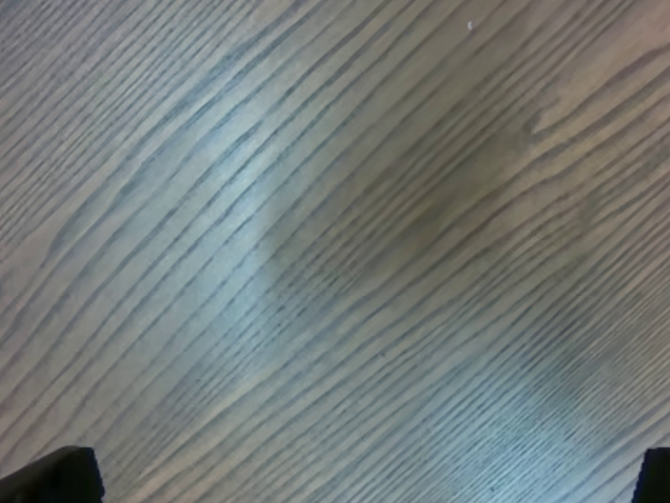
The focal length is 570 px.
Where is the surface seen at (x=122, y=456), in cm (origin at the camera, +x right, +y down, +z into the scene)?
(-11.1, 10.8, 29.7)

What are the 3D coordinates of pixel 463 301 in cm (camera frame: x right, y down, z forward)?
(6.6, 2.6, 28.5)

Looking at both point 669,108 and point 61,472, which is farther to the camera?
point 669,108

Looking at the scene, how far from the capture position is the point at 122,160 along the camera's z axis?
0.272 metres

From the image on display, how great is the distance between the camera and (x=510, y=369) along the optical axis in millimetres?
291

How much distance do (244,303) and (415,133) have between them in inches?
4.65

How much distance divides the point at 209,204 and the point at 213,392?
9.7cm

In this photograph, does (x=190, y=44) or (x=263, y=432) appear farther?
(x=263, y=432)

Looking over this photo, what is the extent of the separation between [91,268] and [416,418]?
0.182 metres

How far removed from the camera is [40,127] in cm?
26.9

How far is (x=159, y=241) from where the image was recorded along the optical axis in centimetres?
27.8

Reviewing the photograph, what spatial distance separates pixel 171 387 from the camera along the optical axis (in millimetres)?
291

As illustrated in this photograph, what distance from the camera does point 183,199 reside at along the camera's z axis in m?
0.275

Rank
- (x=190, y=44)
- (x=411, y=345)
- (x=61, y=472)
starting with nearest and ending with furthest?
(x=61, y=472)
(x=190, y=44)
(x=411, y=345)

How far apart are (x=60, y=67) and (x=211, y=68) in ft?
0.225

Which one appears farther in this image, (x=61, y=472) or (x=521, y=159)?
(x=521, y=159)

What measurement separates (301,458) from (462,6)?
239 millimetres

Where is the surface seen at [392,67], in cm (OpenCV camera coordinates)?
(2.7, -8.6, 26.6)

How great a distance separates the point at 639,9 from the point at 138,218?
25.8cm

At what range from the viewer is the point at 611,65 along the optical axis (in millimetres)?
267

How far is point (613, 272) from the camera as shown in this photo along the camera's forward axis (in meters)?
0.283

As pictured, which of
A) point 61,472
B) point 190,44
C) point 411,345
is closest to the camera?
point 61,472

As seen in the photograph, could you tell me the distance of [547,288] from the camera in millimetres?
284
